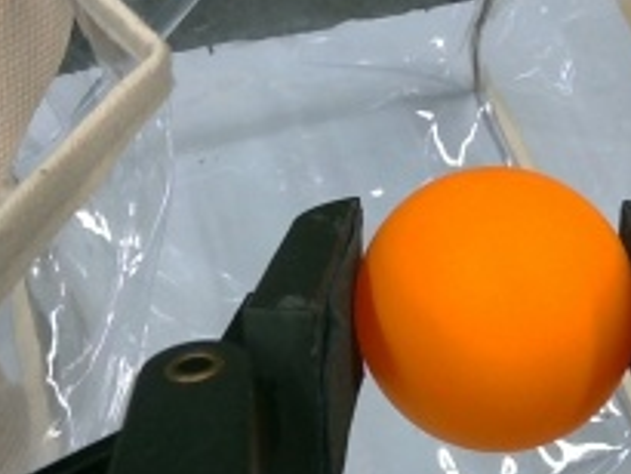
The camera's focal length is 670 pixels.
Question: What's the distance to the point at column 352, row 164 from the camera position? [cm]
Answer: 34.3 cm

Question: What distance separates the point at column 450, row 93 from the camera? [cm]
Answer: 35.8 cm

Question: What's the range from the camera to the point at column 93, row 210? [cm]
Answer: 33.6 cm

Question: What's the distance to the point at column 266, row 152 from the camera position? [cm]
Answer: 34.6 cm

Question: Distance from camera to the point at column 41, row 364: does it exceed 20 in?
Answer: no

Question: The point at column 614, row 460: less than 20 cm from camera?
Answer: no

